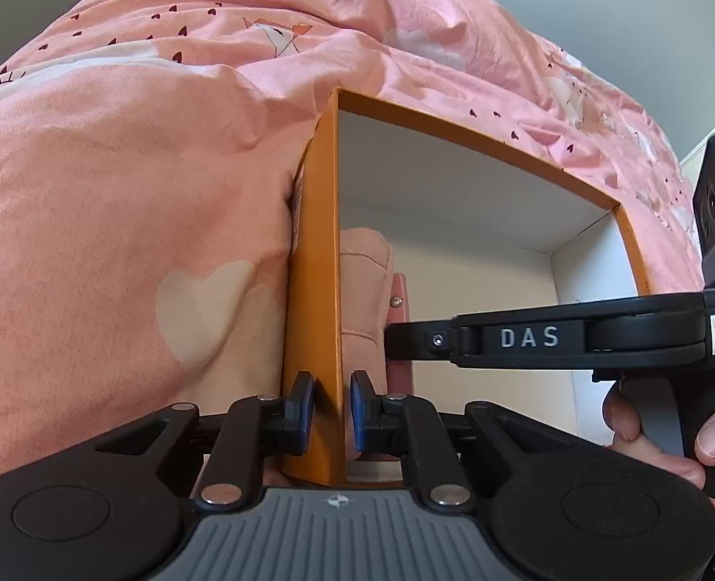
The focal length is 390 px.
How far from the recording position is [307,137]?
11.92 inches

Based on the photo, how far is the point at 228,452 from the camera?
72mm

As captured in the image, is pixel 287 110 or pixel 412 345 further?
pixel 287 110

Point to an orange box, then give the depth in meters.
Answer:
(318, 273), 0.184 meters

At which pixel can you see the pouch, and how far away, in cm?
[362,279], 19.5 cm

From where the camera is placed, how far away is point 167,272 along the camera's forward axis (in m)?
0.16

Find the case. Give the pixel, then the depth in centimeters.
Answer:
[398, 299], 21.5 centimeters

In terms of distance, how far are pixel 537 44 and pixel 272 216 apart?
0.77 metres

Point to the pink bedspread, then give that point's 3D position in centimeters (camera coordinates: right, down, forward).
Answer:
[101, 200], at (-10.6, -3.8, 13.4)

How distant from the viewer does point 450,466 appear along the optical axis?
71 mm

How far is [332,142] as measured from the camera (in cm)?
19.5

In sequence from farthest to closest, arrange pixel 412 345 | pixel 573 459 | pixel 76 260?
pixel 412 345 → pixel 76 260 → pixel 573 459

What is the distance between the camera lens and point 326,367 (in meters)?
0.15

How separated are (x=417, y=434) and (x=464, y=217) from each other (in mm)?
288

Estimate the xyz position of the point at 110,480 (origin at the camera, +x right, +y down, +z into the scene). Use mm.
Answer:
(-44, 35, 54)

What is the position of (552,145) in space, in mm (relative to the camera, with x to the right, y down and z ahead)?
(299, -218, 512)

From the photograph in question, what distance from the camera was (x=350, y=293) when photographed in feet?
0.62

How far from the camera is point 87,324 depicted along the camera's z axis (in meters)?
0.11

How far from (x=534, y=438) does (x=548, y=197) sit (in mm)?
290

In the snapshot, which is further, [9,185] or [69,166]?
[69,166]

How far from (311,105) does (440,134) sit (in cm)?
12.6
